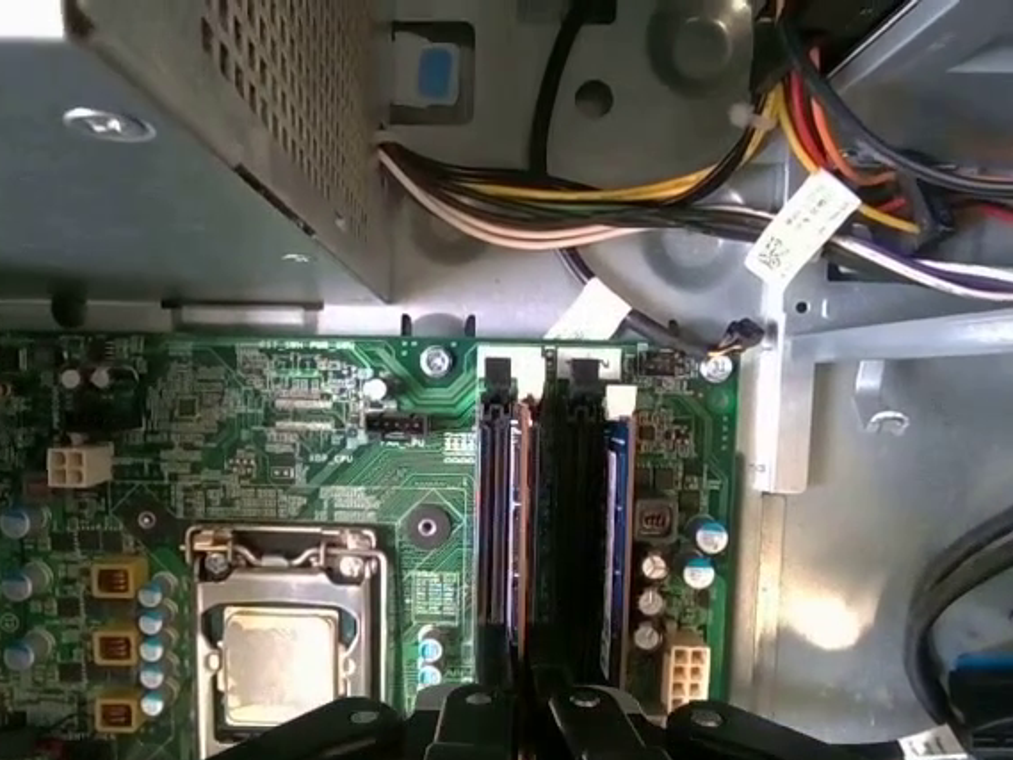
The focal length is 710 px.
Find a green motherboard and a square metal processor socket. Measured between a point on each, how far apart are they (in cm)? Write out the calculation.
Green motherboard: pixel (170, 541), depth ≈ 18.7 cm
Square metal processor socket: pixel (280, 671), depth ≈ 18.6 cm
Gap across the image ≈ 4.5 cm
Depth gap = 18.7 - 18.6 = 0.1 cm
Straight-line distance = sqrt(gap across the image^2 + depth gap^2) = sqrt(4.5^2 + 0.1^2) = 4.5 cm
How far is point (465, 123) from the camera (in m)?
0.186
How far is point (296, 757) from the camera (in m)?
0.092
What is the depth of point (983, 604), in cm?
20.3
